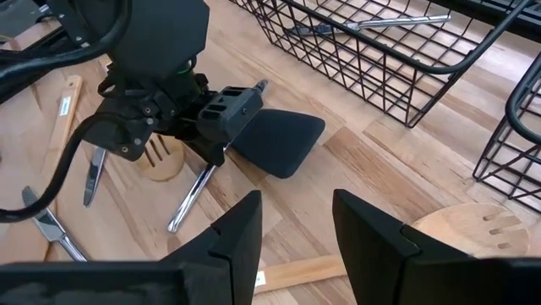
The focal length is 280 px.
From the camera's spot, on which side of the silver table knife @ column 46, row 221 should I tell someone to look for the light wooden slotted spatula @ column 161, row 162, right or left? Answer: right
Someone meant to say 'the left one' of the light wooden slotted spatula @ column 161, row 162 and the light wooden handle @ column 279, row 276, as the camera sees them, but said 'the right one' by mistake. Which did they intend, the light wooden slotted spatula @ column 161, row 162 or the light wooden handle @ column 279, row 276? Answer: the light wooden slotted spatula
If the light wooden handle @ column 279, row 276 and the silver table knife @ column 46, row 221 were packed into a tray keeping their left-to-right order from the photo, which end would the silver table knife @ column 46, row 221 go in, left or right? Answer: left
